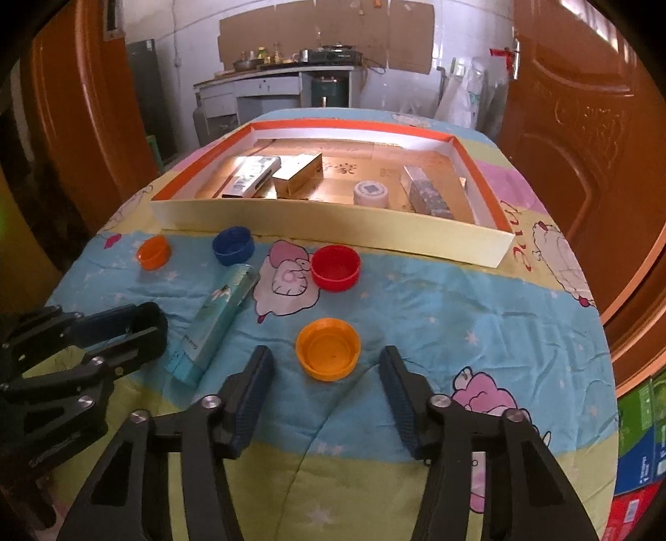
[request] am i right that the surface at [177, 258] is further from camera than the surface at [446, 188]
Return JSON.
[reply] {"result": false}
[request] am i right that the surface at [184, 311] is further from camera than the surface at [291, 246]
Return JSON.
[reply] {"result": false}
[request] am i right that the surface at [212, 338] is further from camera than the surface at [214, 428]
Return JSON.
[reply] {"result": true}
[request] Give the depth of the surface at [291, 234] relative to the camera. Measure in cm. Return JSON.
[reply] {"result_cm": 18.3}
